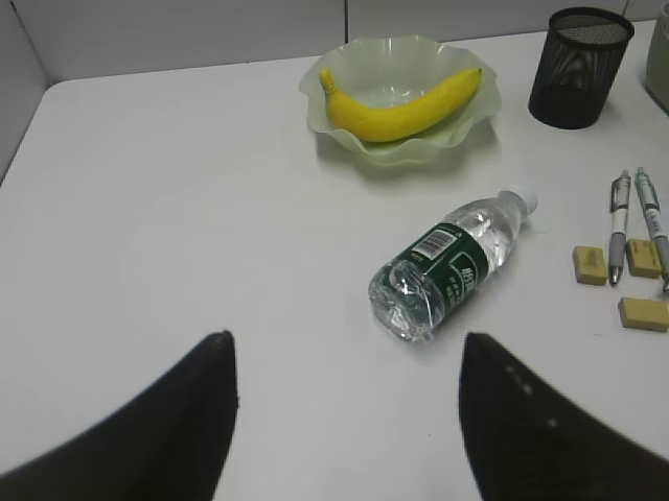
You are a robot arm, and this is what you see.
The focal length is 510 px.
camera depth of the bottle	38cm
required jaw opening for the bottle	6cm
